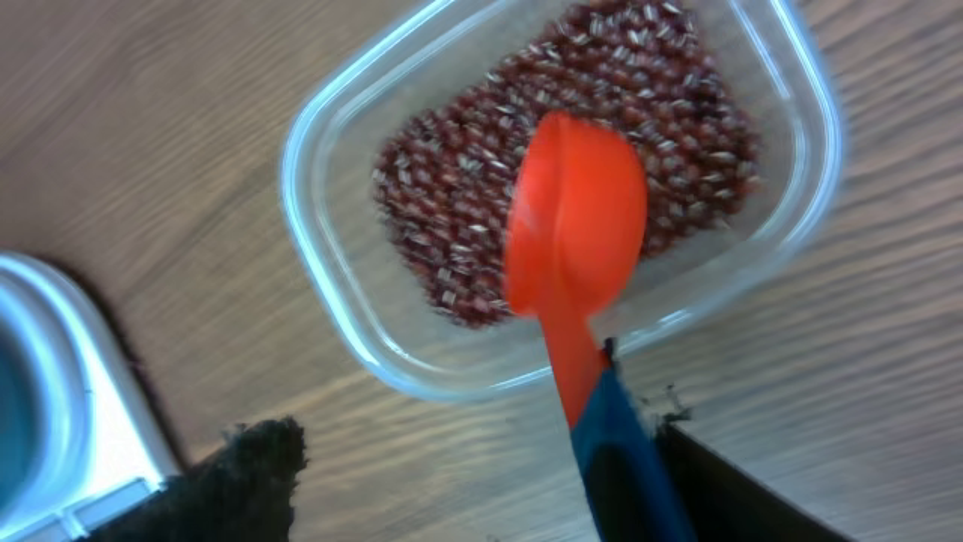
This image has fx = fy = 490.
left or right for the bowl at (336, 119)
Left.
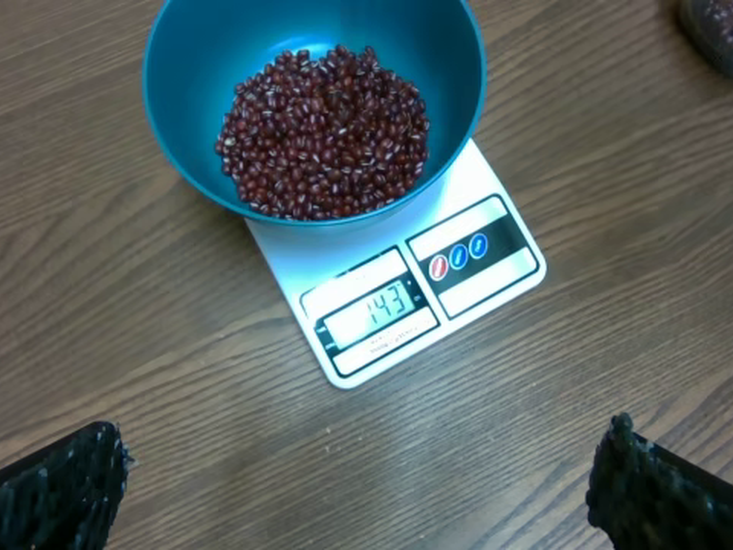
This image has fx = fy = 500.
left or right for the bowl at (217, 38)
Left.
